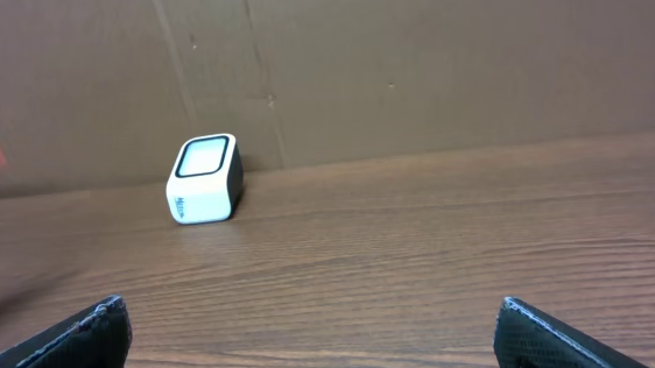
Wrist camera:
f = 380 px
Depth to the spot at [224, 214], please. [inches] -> 20.3 inches
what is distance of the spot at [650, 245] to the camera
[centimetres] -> 35.4 centimetres
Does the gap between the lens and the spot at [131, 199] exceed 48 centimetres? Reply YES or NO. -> YES
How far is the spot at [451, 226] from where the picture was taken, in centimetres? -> 42.6 centimetres
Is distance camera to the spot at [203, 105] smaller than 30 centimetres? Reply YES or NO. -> NO
